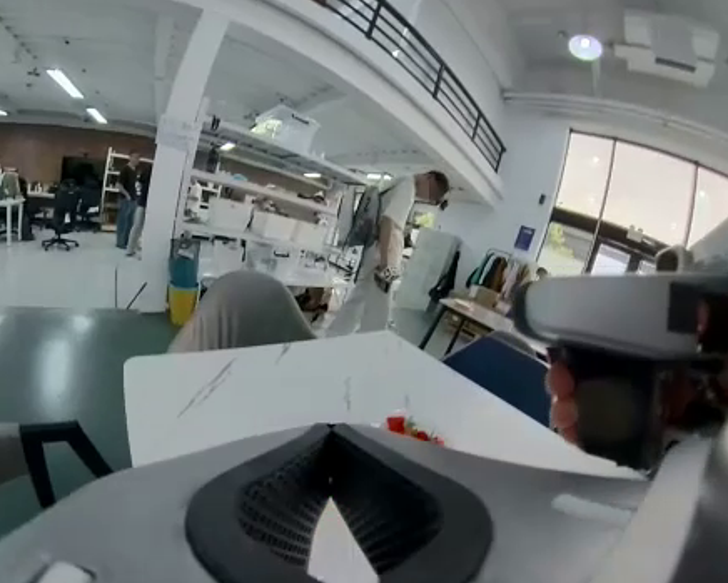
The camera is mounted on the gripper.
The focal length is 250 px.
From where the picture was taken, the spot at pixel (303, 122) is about 1.924 m away.
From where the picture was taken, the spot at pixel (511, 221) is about 4.582 m away.
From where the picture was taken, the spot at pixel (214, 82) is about 2.371 m away.
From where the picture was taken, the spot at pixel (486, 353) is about 0.813 m away.
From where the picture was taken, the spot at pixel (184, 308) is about 1.529 m away.
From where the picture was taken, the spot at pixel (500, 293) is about 4.383 m away.
